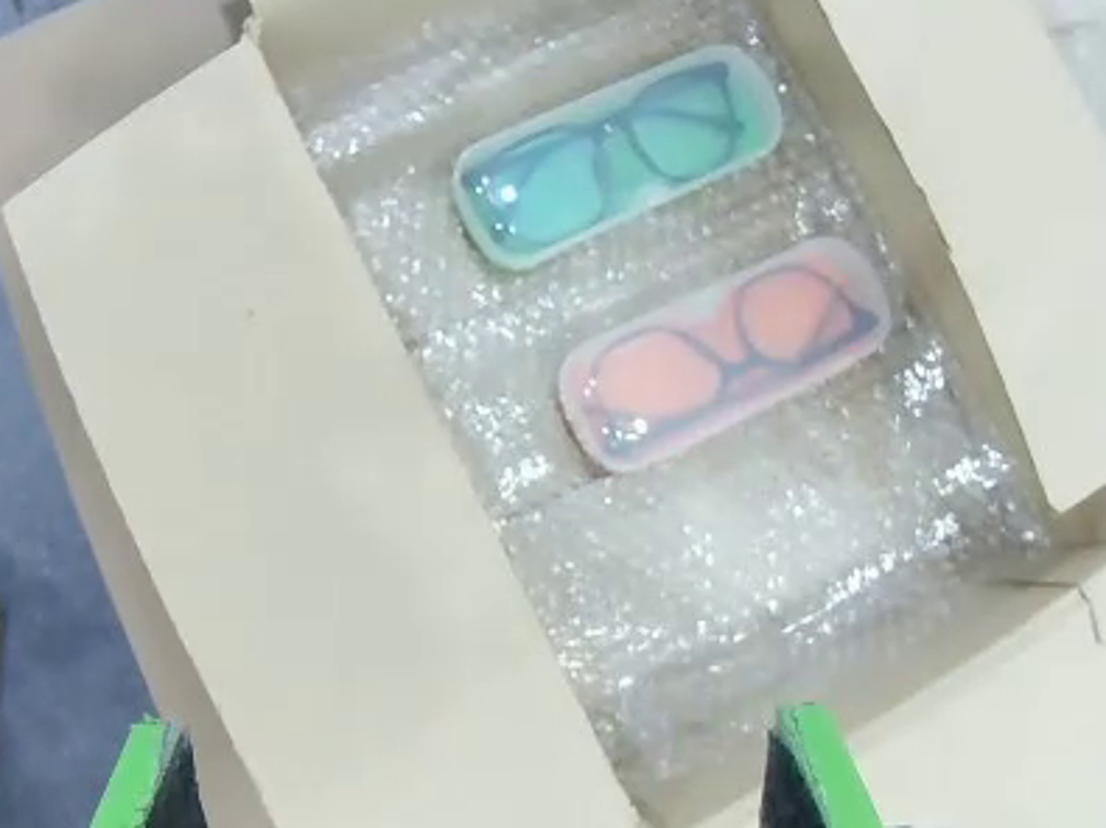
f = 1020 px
With the gripper opened to 5.2 inches, will the pink case at (726,351) fit between the fingers? Return a boolean. True
Estimate the distance between the camera and the mint-green case at (625,155). 18.0 inches.
Measure the pink case at (726,351) to the mint-green case at (625,155), straight line. 4.1 inches.
